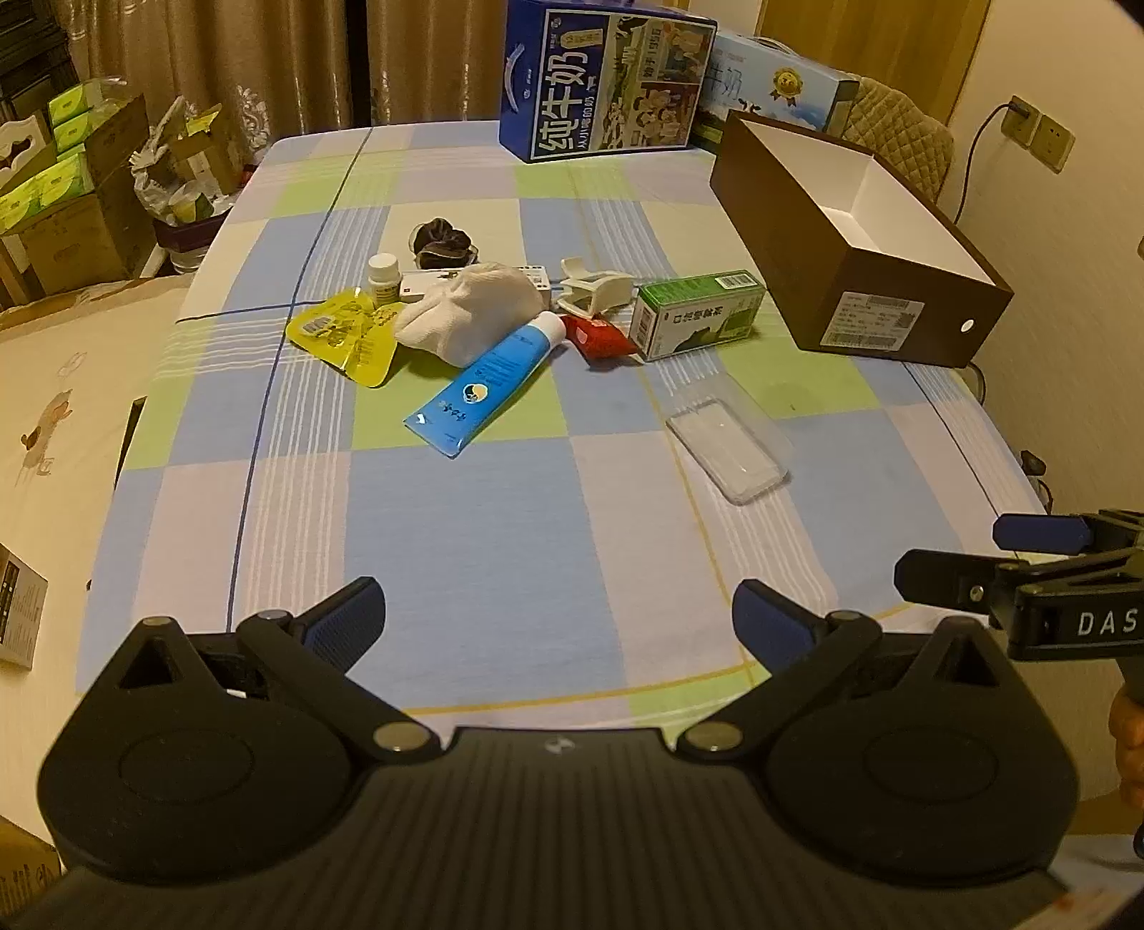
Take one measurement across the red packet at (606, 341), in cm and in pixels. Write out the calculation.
Actual size ≈ 5.4 cm
Endpoints: (567, 335), (635, 346)
Size in the image = sqrt((635 - 567)^2 + (346 - 335)^2) = 69 px
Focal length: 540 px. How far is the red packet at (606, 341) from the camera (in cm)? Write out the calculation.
Depth = focal length * actual size / size in the image = 540 * 5.4 / 69 = 42.3 cm
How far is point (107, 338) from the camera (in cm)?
75.0
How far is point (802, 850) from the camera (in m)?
0.039
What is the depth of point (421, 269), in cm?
45.1
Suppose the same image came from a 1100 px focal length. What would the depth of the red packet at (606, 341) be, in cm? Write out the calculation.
Depth = focal length * actual size / size in the image = 1100 * 5.4 / 69 = 86.1 cm
